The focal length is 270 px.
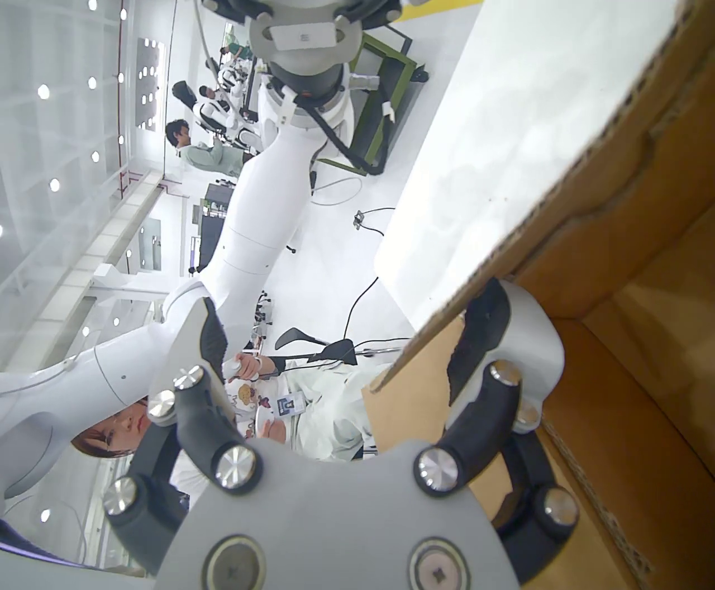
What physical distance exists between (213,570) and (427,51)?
1962 millimetres

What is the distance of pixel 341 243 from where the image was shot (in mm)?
2215

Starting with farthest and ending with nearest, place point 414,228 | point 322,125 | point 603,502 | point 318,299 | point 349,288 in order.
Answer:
point 318,299, point 349,288, point 414,228, point 322,125, point 603,502

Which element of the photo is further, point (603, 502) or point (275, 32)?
point (275, 32)

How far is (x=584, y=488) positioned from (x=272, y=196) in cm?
32.8

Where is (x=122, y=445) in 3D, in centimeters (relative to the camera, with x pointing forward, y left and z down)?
(72.8, 64.7, 46.8)

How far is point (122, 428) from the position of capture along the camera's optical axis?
73.6 cm

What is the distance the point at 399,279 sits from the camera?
0.51 m

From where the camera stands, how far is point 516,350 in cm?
7.5

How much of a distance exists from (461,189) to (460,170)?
0.103 ft

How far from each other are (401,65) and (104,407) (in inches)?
64.87

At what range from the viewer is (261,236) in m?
0.31

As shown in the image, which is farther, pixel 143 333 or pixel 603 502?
pixel 143 333

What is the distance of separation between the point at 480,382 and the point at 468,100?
1.519ft

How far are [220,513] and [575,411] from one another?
20.1 cm

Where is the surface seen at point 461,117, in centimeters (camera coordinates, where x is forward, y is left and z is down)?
(39.7, -18.0, -25.9)

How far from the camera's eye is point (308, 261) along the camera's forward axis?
280.0cm

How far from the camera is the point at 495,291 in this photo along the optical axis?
0.09 meters

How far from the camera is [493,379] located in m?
0.07

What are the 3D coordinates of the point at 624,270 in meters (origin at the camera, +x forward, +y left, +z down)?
(0.181, -0.209, -0.010)

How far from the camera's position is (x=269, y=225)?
30.4cm

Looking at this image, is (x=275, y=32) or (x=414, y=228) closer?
(x=275, y=32)

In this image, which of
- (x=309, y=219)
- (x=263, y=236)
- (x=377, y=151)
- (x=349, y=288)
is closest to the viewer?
(x=263, y=236)
